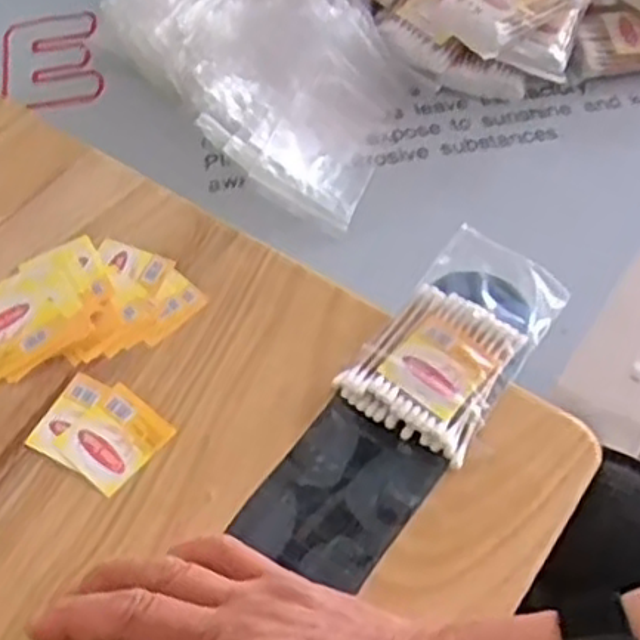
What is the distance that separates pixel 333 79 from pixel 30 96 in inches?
8.30

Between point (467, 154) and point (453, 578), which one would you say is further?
point (467, 154)

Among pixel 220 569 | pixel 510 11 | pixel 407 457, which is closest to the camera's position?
pixel 220 569

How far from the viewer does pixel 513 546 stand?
37.9 cm

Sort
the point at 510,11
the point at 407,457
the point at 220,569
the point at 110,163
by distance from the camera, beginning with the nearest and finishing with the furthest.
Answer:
the point at 220,569
the point at 407,457
the point at 110,163
the point at 510,11

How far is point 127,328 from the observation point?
43.2cm

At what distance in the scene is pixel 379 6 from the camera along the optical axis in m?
0.618

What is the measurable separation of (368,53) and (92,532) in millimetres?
356

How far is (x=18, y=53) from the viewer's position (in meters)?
0.608

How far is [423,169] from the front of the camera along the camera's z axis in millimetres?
571

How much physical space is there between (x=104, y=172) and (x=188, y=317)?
4.12 inches

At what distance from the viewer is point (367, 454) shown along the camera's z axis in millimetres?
400

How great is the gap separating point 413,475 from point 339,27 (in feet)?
0.998

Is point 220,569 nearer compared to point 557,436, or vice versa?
point 220,569

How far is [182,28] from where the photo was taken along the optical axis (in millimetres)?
552

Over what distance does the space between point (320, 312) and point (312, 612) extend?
158 millimetres

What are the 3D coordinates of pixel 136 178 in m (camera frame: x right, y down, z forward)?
(-0.102, -0.079, 0.485)

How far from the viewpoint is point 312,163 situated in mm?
547

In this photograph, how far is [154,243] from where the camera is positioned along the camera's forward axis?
464 mm

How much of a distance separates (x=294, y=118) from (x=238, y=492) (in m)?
0.263

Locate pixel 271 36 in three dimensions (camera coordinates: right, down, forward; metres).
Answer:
(-0.031, -0.182, 0.561)

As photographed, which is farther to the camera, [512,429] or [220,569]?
[512,429]

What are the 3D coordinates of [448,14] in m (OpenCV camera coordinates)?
(0.081, -0.193, 0.562)
